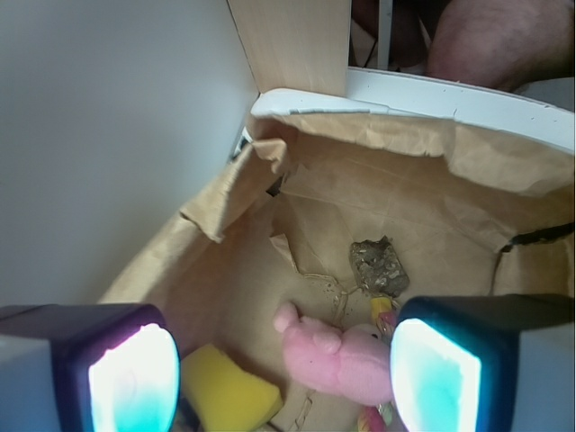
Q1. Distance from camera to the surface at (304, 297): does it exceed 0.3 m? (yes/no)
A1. No

